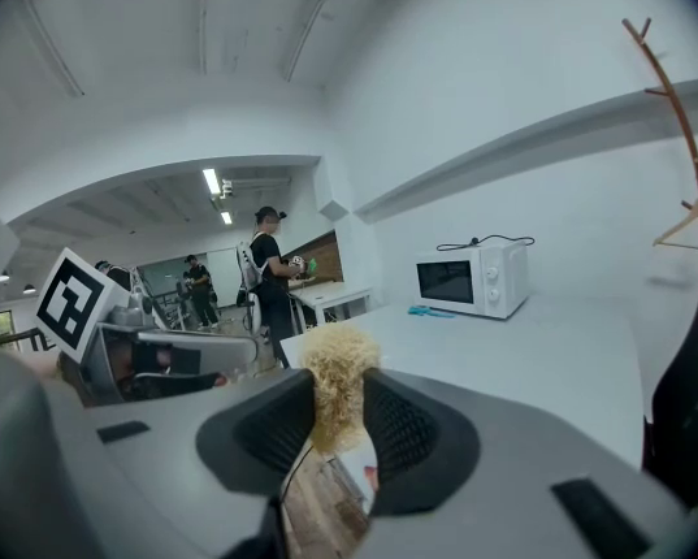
What's the depth to pixel (303, 102) in centimetres? Answer: 162cm
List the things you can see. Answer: I can see a tan fibrous bundle, a white microwave with a black cable, white tables, a black-and-white square marker, a wooden coat stand and some people.
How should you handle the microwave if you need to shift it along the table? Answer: Push it slowly and steadily from low on its side, keeping the cable on top from snagging.
Between the scrubber at pixel (337, 365) and pixel (225, 215), how far is it in centimetres? Answer: 571cm
So how far is pixel (349, 315) from pixel (169, 207) in centimetres? Answer: 521cm
Distance from camera to pixel (160, 234): does it exceed 900cm? Answer: No
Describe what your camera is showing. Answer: A gripper holds a tan, stringy bundle near a white table with a microwave on it, while people stand in the background of a white-walled room.
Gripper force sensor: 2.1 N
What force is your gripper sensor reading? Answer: 2.1 N
